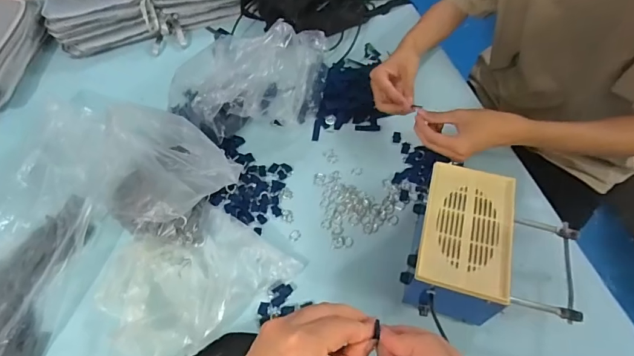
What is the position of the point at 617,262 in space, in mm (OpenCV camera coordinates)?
(887, 248, 1293)

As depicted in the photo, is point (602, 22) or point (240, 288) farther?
point (602, 22)

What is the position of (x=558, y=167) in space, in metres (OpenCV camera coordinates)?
(0.504, -0.024, 0.895)

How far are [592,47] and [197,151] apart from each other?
67.3 centimetres

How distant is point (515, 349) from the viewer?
0.592 m

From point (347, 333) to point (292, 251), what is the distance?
14.47 inches

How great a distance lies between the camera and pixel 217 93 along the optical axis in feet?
2.319

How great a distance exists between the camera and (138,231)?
0.649 m

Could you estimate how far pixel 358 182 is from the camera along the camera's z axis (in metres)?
0.722

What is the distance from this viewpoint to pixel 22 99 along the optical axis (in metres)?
0.831

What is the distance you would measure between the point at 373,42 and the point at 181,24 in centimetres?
43.6

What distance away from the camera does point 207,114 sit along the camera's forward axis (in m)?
0.670

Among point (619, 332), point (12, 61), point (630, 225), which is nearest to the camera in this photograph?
point (619, 332)

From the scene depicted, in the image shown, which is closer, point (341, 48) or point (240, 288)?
point (240, 288)

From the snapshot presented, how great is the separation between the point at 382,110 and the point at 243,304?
394 millimetres

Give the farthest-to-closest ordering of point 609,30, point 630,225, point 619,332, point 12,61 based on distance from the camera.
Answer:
point 630,225
point 12,61
point 609,30
point 619,332

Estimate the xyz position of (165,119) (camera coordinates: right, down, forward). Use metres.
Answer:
(-0.228, -0.088, 0.597)

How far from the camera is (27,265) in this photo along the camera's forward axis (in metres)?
0.621

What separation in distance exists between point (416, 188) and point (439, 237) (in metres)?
0.166

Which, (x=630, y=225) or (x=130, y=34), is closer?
(x=130, y=34)

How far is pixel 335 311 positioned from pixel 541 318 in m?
0.400

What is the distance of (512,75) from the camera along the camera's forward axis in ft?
3.085

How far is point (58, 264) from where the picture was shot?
2.011 feet
